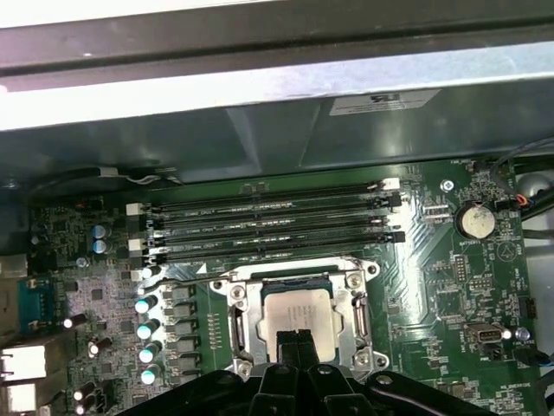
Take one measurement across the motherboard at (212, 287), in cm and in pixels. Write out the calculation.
Physical size ≈ 30.5 cm
Endpoints: (21, 287), (528, 287)
Apparent size = 528 − 21 = 507 px
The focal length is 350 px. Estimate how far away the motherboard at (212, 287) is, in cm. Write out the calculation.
Distance from the camera = focal length × physical size / apparent size = 350 × 30.5 / 507 = 21.1 cm
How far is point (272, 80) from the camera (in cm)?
6.3
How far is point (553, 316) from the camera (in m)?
0.22
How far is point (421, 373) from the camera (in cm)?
20.7
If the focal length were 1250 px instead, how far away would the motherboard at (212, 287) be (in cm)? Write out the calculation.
Distance from the camera = focal length × physical size / apparent size = 1250 × 30.5 / 507 = 75.2 cm
